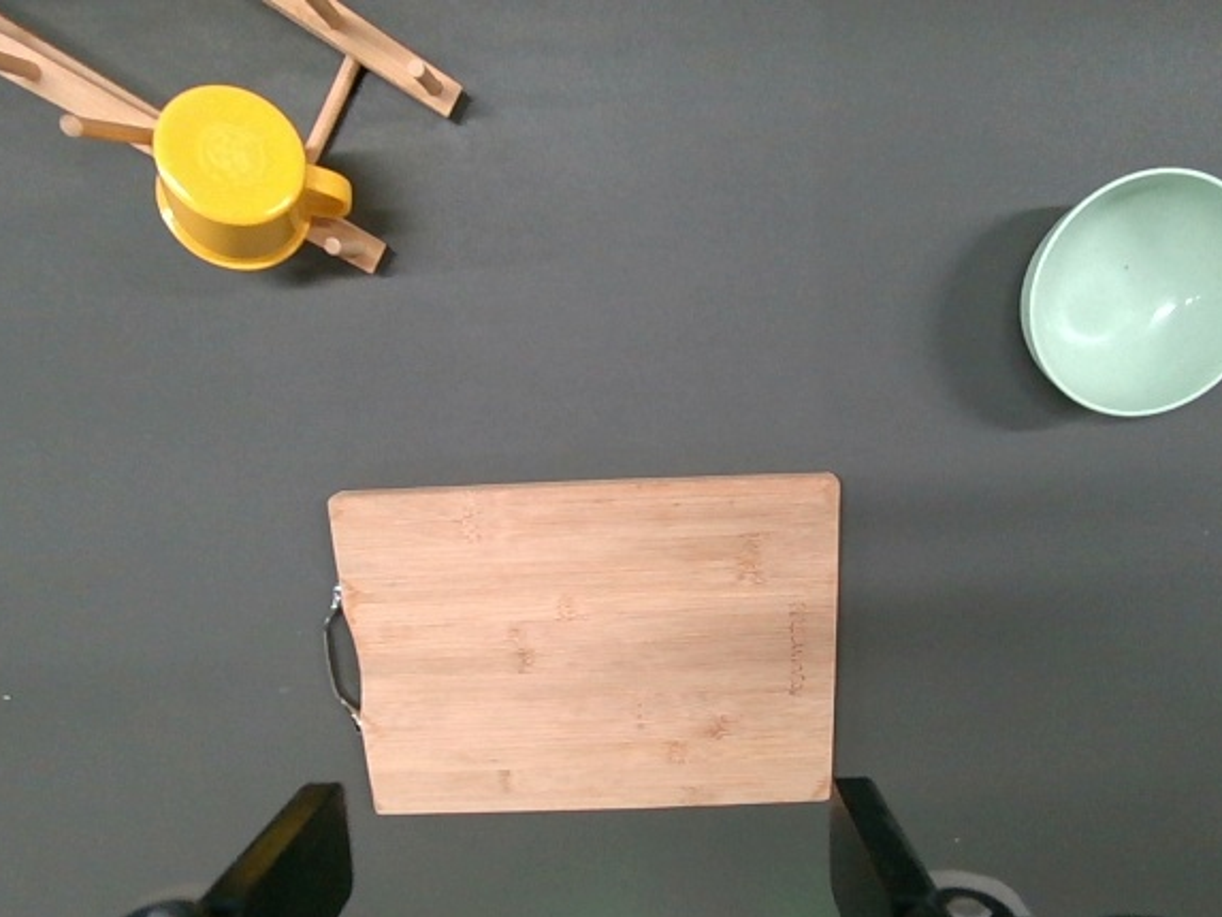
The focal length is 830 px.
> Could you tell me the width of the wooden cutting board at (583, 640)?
~0.327 meters
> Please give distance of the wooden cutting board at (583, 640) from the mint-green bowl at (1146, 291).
~0.417 meters
